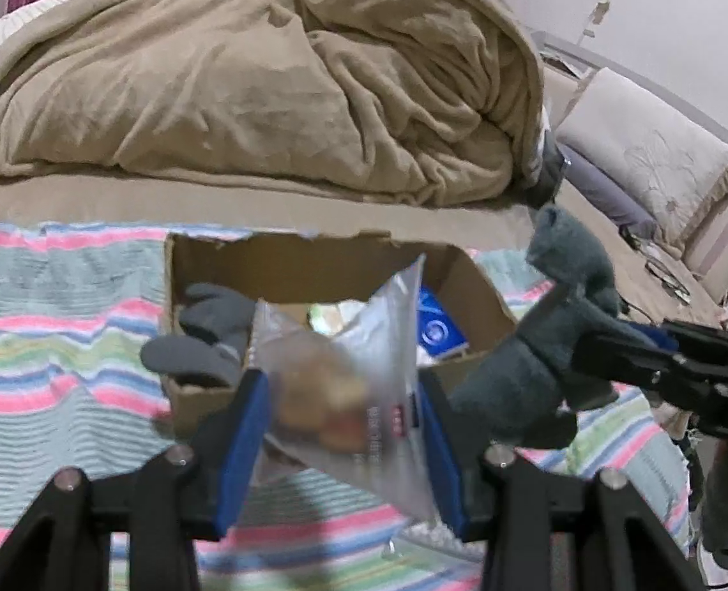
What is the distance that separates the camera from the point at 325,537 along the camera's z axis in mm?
218

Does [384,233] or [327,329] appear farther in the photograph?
[384,233]

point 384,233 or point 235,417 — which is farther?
point 384,233

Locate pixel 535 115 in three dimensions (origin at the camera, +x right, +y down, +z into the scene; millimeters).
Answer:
(320, -325, 616)

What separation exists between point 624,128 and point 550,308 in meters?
1.440

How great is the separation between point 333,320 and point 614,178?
4.455 ft

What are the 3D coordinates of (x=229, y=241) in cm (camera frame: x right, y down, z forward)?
(-9.6, -3.8, 26.7)

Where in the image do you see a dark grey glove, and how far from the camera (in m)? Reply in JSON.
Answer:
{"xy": [204, 350], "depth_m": 0.196}

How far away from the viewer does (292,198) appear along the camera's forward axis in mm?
507

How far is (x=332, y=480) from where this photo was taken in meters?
0.234

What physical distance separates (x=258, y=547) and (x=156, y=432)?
96 millimetres

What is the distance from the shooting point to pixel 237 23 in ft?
1.712

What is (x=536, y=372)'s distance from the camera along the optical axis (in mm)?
164

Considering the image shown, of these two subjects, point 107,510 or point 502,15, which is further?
point 502,15

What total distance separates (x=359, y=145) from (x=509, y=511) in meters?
0.519

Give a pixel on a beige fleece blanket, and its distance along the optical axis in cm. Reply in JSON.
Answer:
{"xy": [275, 83], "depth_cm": 44.3}

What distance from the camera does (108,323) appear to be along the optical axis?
0.244 metres

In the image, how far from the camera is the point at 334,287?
0.332 meters

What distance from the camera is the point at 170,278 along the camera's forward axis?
0.219 meters
